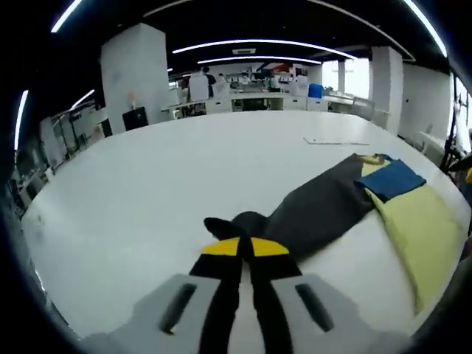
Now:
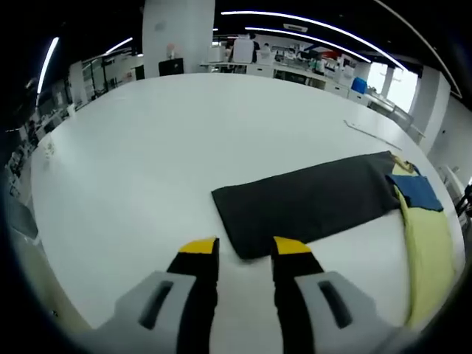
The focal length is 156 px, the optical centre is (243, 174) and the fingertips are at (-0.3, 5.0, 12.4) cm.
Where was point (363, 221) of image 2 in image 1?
[341, 233]
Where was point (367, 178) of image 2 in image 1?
[336, 193]
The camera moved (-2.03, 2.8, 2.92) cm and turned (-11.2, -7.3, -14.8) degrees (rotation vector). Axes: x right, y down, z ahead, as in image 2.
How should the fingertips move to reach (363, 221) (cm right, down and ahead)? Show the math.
In image 1: (341, 233)
Lens distortion: too large to triangulate
Depth ≈ 15.2 cm
Right of the camera ≈ 15.8 cm
Down from the camera ≈ 6.2 cm
From the fingertips = (right, down, depth) - fingertips = (15.8, 6.2, 15.2) - (-0.3, 5.0, 12.4) = (16.1, 1.2, 2.8) cm
Between the fingers? no
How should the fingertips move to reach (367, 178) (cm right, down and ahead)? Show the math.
In image 1: (336, 193)
Lens distortion: too large to triangulate
Depth ≈ 21.0 cm
Right of the camera ≈ 22.0 cm
Down from the camera ≈ 0.9 cm
From the fingertips = (right, down, depth) - fingertips = (22.0, 0.9, 21.0) - (-0.3, 5.0, 12.4) = (22.3, -4.1, 8.6) cm
Between the fingers? no
